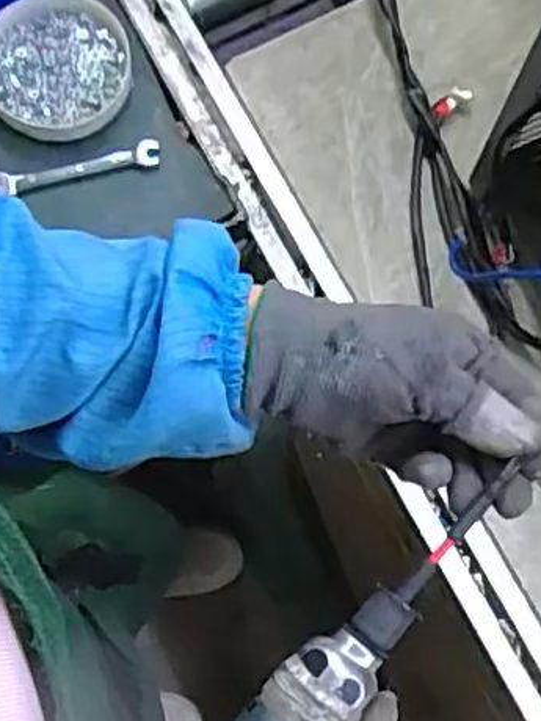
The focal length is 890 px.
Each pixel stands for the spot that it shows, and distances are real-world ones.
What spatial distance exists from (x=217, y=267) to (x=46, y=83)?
1.042 feet

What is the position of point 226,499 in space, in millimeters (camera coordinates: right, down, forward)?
(-69, 218, 1377)

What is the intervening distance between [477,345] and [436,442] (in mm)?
47

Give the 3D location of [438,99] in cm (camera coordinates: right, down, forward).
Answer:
(12.0, -18.3, 70.2)

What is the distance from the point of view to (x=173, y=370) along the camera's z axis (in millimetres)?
379

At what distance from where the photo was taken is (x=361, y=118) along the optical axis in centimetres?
69.3

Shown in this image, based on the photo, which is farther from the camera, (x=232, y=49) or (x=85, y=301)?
(x=232, y=49)

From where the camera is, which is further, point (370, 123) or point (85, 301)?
point (370, 123)

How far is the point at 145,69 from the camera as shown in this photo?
68.1 centimetres

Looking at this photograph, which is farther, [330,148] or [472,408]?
[330,148]

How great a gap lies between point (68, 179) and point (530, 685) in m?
0.462

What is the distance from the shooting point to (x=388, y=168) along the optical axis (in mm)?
681

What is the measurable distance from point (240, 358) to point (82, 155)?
300 millimetres

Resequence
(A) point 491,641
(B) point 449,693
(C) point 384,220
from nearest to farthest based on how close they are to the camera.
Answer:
(A) point 491,641 < (C) point 384,220 < (B) point 449,693

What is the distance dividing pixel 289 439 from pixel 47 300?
0.930 m

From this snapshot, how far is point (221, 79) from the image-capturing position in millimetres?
698

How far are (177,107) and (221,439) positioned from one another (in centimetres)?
35.2

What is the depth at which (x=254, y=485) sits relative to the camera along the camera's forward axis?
4.463 ft

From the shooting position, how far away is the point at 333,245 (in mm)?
666

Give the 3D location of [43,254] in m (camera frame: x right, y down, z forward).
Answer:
(-0.100, -0.045, 0.401)

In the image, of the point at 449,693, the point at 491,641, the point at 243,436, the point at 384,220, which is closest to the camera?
the point at 243,436

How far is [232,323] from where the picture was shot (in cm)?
40.9

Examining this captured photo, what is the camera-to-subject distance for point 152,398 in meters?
0.381
